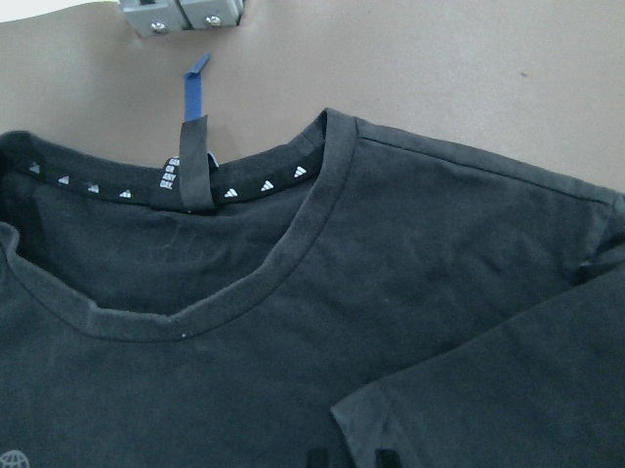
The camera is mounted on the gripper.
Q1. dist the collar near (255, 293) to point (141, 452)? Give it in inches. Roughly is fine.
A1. 4 inches

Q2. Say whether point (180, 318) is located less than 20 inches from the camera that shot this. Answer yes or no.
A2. yes

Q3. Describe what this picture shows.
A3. A dark shirt with white logos inside its neckline lies on a plain brownish surface, with part of a grey metal object at the top edge.

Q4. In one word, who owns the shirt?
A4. Unknown

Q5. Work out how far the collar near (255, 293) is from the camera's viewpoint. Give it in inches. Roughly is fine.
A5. 9 inches

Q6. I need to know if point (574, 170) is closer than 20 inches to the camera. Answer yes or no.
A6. yes

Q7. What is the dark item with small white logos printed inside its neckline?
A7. A T-shirt

